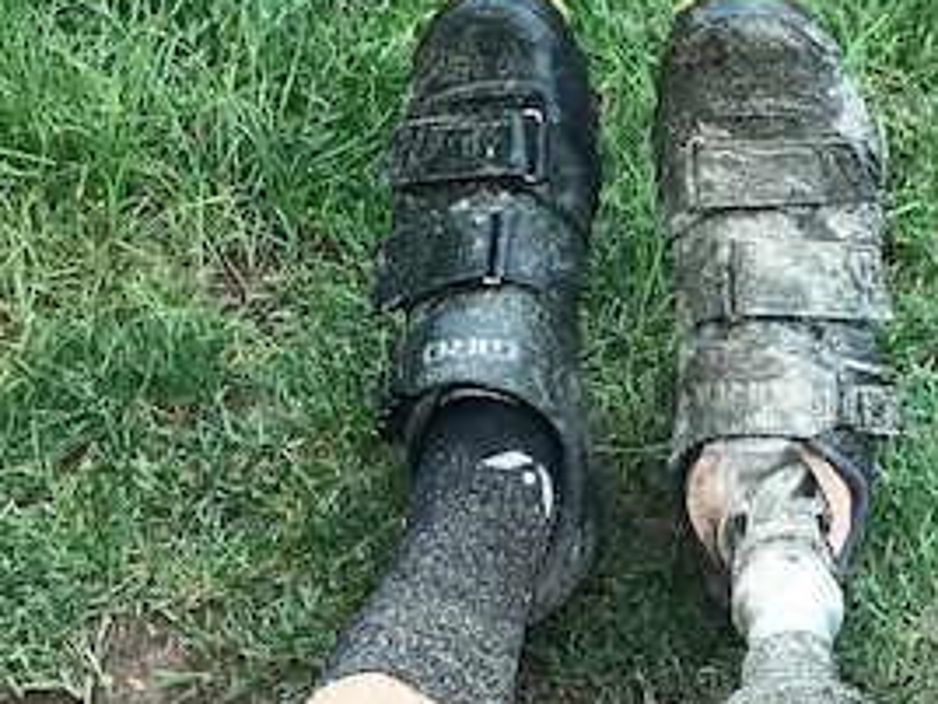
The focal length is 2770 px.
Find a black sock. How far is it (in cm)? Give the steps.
Location: (463, 565)
Edges: (432, 698), (502, 401)
Apparent size = √((502 − 432)² + (698 − 401)²) = 305 px
Actual size ≈ 11.5 cm
Distance = focal length × actual size ÷ apparent size = 2770 × 11.5 ÷ 305 = 104.4 cm
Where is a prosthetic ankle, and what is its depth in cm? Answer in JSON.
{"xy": [775, 590], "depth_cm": 105.6}
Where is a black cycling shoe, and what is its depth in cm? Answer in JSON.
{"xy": [495, 232], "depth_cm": 111.8}
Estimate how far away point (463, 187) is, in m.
1.137
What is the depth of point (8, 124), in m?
1.192
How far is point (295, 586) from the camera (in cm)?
110.6
